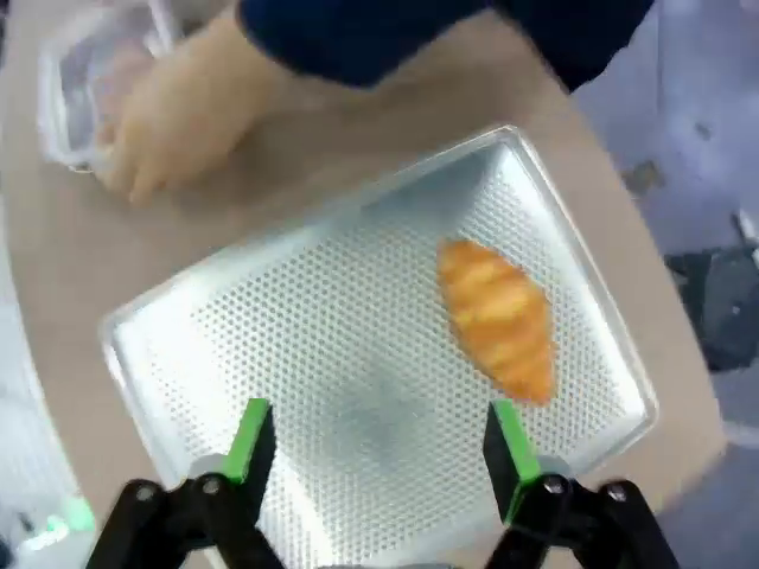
1. Express, in the camera's frame, the shift needed to bring the tray at column 332, row 344 to the location of the bread at column 498, row 318: left/right, up/down, forward/back. Report lengths in meters.
Right: 0.120m, up: 0.023m and back: 0.043m
2. Assess: is the bread narrow enough for a finger spread of 0.04m? (yes/no)
No
